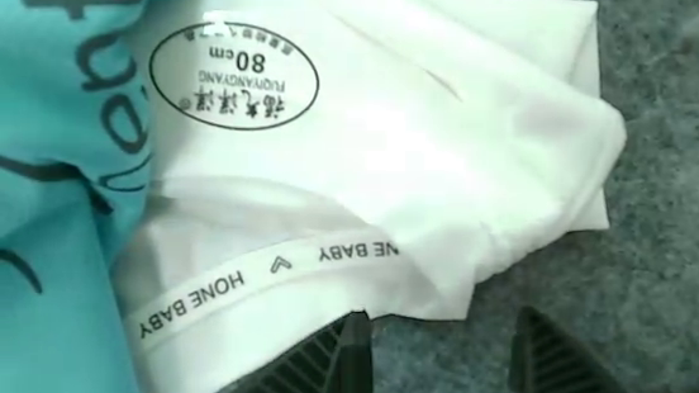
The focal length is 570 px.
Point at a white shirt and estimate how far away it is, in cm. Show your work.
Pixel: (380, 169)
Edge pixels: (148, 205), (600, 96)
Apparent size = sqrt((600 - 148)^2 + (205 - 96)^2) = 465 px
True size: about 10.1 cm
Distance from the camera = focal length * true size / apparent size = 570 * 10.1 / 465 = 12.4 cm
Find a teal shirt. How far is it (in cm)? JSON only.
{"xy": [51, 245], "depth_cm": 11.5}
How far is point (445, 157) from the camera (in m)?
0.12
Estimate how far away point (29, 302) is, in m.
0.11
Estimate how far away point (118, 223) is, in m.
0.13
